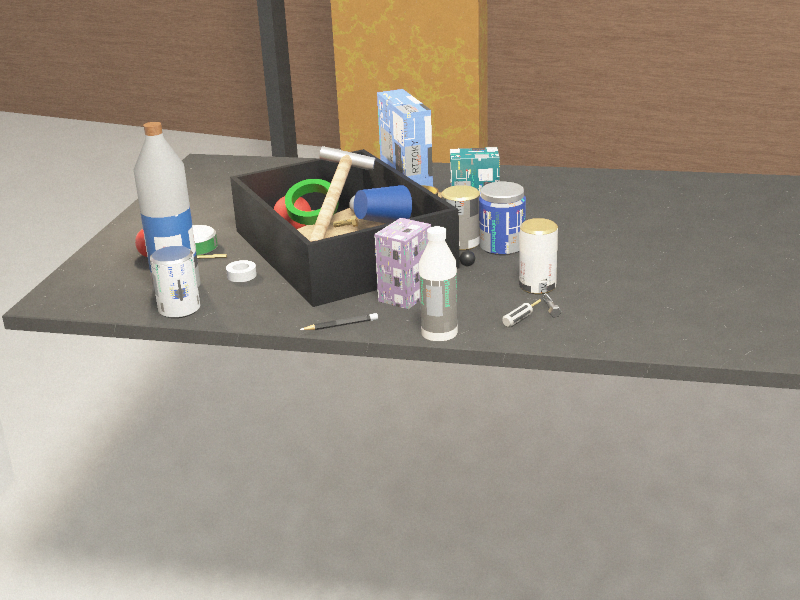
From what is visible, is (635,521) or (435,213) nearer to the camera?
(435,213)

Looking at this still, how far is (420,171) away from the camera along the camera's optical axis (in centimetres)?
218.5

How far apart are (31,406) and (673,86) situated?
9.530 ft

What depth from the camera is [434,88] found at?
12.746 ft

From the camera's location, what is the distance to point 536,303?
6.009 feet

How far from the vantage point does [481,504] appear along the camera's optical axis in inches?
109.41

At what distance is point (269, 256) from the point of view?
80.21 inches

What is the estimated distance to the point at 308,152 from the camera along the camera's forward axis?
17.496 ft

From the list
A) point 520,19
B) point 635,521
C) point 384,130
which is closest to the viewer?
point 384,130

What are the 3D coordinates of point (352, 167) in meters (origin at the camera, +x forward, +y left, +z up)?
(2.255, 0.101, 0.281)

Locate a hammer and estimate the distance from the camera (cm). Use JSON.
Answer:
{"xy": [337, 184], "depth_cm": 205.6}

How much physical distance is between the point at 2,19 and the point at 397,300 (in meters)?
4.858

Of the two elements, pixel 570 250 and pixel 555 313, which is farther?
pixel 570 250

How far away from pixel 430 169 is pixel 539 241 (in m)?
0.430

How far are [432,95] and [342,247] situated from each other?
2.154 m

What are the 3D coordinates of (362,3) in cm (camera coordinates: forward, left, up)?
(379.9, 13.4, 106.0)

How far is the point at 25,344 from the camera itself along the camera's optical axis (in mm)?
3659

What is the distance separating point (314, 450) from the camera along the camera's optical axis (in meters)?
3.027
